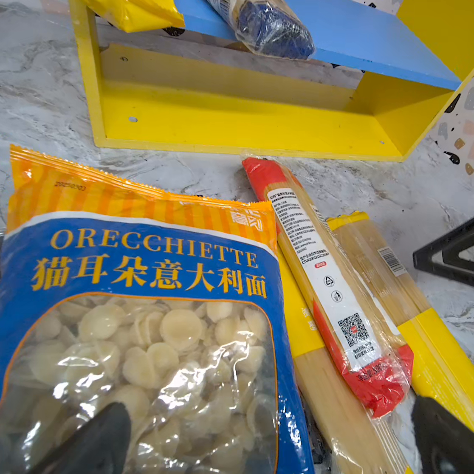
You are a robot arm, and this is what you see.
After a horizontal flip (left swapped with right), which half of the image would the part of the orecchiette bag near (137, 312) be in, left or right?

Right

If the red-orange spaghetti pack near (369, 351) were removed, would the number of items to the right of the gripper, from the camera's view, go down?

Yes

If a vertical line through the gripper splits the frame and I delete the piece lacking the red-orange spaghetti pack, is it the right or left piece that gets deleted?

Left

